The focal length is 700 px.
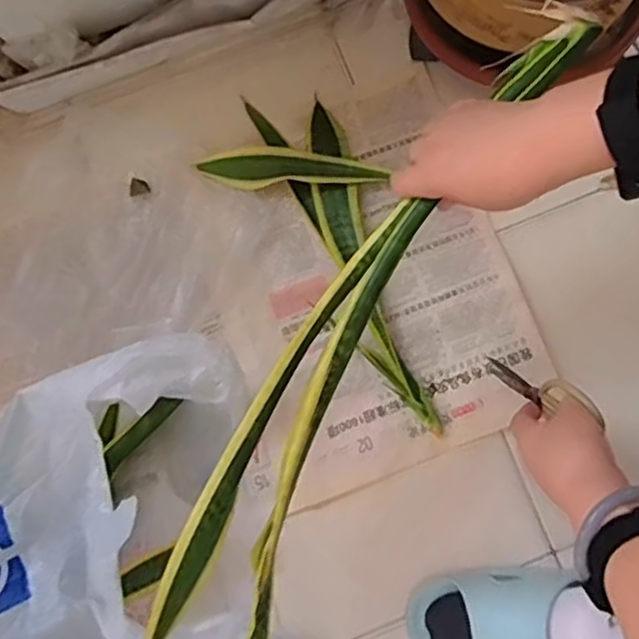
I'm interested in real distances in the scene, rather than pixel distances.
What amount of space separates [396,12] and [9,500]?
610 millimetres

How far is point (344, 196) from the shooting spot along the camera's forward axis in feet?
2.326

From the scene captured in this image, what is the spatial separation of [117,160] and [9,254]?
0.149m

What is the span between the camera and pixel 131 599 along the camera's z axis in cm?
64.0

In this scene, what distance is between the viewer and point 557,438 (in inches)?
20.11

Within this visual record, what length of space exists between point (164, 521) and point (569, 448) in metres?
0.398

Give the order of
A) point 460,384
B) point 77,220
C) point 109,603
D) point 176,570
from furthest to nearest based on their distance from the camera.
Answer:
point 77,220
point 460,384
point 109,603
point 176,570

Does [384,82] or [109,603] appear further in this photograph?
[384,82]

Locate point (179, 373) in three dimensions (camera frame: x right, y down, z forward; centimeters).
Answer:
(-11.2, 4.1, 60.7)

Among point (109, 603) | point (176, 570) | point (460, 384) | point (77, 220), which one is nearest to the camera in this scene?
point (176, 570)

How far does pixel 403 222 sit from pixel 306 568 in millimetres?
360

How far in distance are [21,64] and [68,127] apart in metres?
0.082

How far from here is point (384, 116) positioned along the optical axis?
2.426ft

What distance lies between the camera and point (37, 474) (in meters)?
0.613

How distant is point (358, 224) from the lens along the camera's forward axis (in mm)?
702

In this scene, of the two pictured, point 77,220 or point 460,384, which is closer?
point 460,384

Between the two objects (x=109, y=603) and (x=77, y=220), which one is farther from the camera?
(x=77, y=220)

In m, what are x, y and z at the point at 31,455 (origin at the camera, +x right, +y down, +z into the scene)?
(-0.227, 0.104, 0.613)

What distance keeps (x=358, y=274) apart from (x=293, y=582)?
330 millimetres

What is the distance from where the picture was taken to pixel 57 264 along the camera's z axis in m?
0.730

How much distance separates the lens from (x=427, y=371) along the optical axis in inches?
27.26

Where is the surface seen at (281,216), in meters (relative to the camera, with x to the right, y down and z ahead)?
(-0.037, -0.110, 0.730)

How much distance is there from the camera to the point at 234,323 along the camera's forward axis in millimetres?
714
